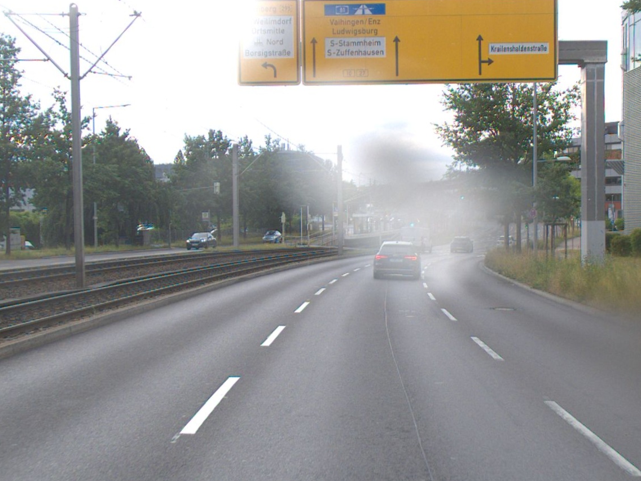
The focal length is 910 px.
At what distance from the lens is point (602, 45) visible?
92.2 feet

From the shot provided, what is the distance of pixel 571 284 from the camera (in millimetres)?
23840

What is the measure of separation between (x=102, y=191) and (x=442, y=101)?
31711mm

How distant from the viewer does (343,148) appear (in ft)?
218

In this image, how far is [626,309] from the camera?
18.2m

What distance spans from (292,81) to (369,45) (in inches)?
103

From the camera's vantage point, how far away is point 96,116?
7017 centimetres

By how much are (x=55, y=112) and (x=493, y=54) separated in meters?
38.8

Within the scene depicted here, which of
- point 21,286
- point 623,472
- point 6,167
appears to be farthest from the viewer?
point 6,167

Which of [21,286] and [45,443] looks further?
[21,286]

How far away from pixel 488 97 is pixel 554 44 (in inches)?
718

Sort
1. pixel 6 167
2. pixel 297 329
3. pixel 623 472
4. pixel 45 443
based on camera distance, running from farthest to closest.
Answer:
pixel 6 167 → pixel 297 329 → pixel 45 443 → pixel 623 472

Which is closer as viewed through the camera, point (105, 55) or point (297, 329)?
point (297, 329)

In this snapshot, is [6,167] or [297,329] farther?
[6,167]

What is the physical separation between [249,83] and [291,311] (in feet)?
37.8

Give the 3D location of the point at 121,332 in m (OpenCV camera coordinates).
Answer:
(-3.13, 1.38, 14.64)

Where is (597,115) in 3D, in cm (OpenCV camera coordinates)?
(872, -376, 2822)

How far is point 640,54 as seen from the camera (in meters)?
14.2

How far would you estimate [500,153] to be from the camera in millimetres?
49935

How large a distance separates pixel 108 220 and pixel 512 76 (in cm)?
5630

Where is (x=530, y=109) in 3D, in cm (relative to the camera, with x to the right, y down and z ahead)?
(1077, -640, 4623)

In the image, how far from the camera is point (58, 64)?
26.4 m

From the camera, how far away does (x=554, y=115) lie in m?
46.8
